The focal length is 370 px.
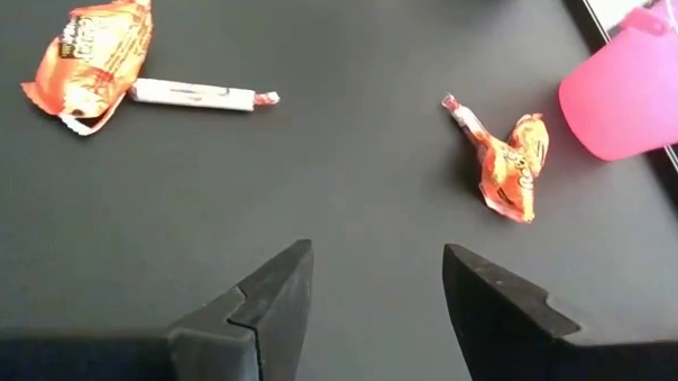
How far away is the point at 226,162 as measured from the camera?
20.5cm

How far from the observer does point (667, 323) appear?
0.341m

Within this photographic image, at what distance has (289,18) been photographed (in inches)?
10.46

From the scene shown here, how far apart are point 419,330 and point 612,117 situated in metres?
0.310

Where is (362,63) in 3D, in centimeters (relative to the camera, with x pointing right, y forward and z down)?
(1.8, 28.2, -9.9)

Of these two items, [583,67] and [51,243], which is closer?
[51,243]

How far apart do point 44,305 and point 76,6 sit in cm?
15.8

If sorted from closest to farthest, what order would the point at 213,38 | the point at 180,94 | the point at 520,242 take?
the point at 180,94, the point at 213,38, the point at 520,242

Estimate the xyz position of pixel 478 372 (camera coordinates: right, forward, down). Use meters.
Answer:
(0.032, 0.082, 0.042)

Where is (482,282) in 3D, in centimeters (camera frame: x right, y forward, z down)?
(3.1, 7.8, 2.0)

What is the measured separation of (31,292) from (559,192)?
15.28 inches

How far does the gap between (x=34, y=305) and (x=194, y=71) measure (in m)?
0.141

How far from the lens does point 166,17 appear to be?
0.222 m

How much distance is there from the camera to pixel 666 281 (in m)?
0.367

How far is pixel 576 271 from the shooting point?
1.011ft

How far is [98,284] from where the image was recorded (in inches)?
6.25

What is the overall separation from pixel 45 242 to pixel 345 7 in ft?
0.848

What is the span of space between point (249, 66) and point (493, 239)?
8.55 inches

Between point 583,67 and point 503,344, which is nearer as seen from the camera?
point 503,344

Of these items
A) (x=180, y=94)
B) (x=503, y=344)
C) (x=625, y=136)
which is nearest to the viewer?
(x=503, y=344)

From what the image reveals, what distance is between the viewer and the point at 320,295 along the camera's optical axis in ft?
0.659

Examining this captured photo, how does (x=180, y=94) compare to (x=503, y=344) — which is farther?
(x=180, y=94)

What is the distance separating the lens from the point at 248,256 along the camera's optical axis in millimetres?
191
